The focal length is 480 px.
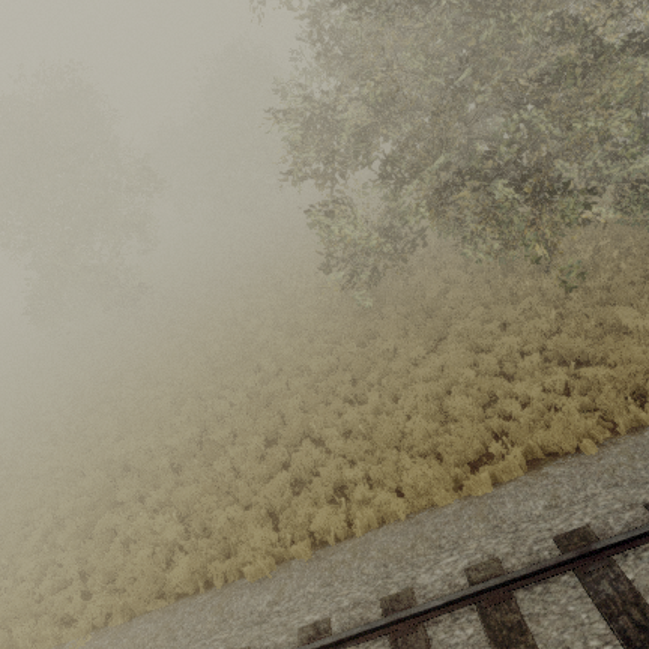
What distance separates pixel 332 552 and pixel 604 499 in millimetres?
4677

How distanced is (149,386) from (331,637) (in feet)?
50.4

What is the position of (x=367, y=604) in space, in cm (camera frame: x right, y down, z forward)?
(66, 437, 756)

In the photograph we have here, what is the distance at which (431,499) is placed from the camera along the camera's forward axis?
9.39 metres

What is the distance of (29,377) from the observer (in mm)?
30104

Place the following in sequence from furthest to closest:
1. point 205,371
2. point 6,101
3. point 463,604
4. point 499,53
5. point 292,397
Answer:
1. point 6,101
2. point 205,371
3. point 292,397
4. point 499,53
5. point 463,604

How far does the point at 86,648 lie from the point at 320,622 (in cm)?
512

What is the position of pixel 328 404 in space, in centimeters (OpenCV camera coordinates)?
(10, 227, 1358)

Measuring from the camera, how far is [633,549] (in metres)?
6.70

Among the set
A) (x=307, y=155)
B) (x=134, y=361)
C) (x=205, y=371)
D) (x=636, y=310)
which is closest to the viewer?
(x=636, y=310)

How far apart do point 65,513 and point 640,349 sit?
15.7 meters

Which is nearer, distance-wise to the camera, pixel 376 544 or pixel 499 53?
pixel 376 544

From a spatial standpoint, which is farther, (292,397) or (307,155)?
(292,397)

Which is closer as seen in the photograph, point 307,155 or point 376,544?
point 376,544

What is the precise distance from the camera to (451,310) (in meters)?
15.1

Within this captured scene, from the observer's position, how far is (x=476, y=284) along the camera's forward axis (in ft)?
53.7

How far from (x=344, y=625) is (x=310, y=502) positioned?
2.98m

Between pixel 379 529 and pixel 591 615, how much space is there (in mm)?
3720

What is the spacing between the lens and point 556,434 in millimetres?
9088

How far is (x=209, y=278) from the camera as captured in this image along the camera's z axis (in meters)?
33.4

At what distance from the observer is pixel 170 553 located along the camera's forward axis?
1119 cm
